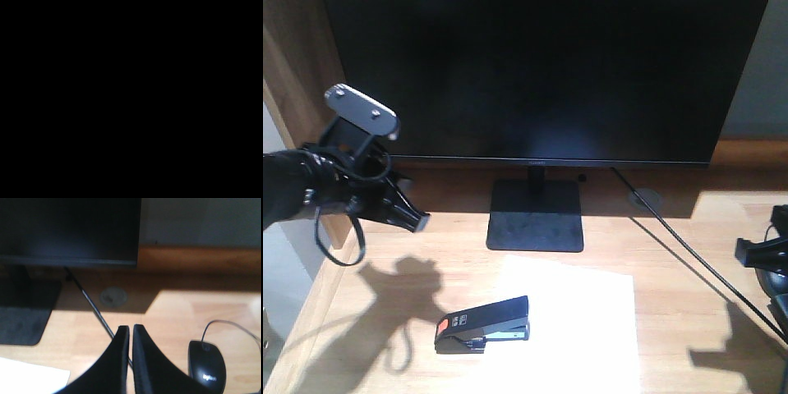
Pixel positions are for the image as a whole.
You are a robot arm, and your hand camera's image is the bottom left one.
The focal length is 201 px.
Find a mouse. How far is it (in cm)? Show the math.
Position in the image: (207, 365)
Opposite edges: (188, 366), (225, 366)
Apparent size = 225 - 188 = 37 px
Real size ~ 6.2 cm
Distance = focal length * real size / apparent size = 201 * 6.2 / 37 = 33.7 cm
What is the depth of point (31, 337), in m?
0.398
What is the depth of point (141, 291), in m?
0.513
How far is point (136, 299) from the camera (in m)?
0.490
